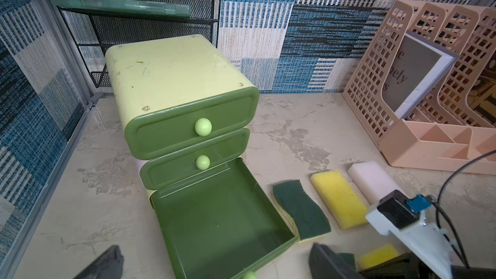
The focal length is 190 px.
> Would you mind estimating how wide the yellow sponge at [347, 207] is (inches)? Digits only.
2.7
